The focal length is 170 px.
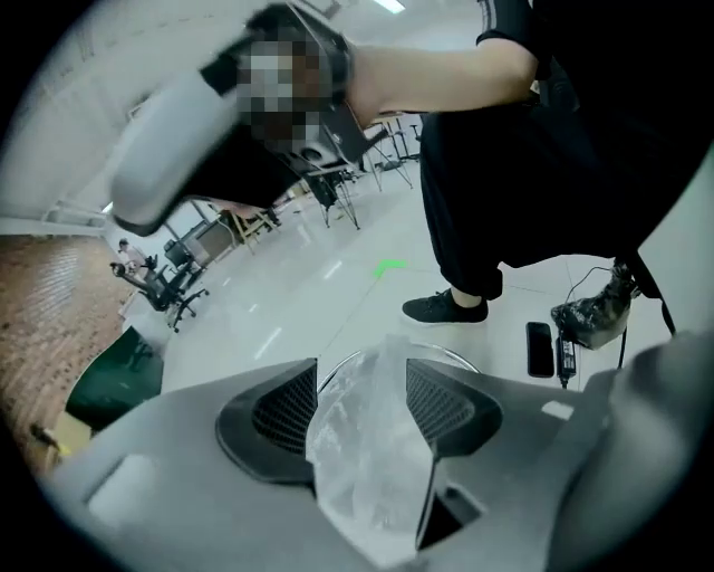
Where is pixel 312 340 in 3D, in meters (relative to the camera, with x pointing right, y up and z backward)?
(-0.194, -0.249, -0.675)

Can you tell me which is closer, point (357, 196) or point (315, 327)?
point (315, 327)

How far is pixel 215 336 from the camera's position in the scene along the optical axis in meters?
0.985

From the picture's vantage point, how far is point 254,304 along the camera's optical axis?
1.071 meters

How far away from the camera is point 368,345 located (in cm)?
56.4

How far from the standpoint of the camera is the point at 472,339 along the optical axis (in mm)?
433

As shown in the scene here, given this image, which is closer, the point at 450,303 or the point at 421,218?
the point at 450,303

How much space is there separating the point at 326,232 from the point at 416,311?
1.205 meters

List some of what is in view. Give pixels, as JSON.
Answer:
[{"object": "bag", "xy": [367, 470]}]

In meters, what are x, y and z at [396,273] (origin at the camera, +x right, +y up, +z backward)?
(0.177, 0.038, -0.778)

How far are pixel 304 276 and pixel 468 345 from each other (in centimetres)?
96.5

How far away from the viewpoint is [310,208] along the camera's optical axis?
2.605 meters

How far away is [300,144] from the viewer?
91 millimetres

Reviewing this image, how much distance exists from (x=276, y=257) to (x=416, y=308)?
1483 mm

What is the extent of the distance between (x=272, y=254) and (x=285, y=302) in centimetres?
98.0

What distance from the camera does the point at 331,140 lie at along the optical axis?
0.093 m

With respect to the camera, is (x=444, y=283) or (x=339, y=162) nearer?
(x=339, y=162)

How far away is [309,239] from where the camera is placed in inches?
60.79
